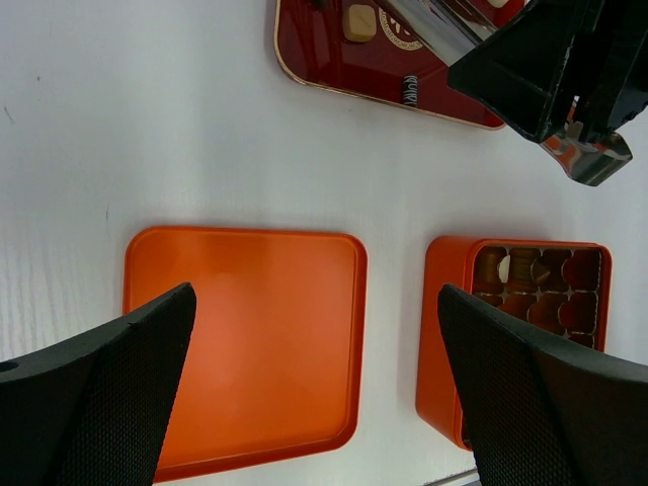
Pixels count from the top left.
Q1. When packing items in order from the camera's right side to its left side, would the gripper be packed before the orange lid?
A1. yes

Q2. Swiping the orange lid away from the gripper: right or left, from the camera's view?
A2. left

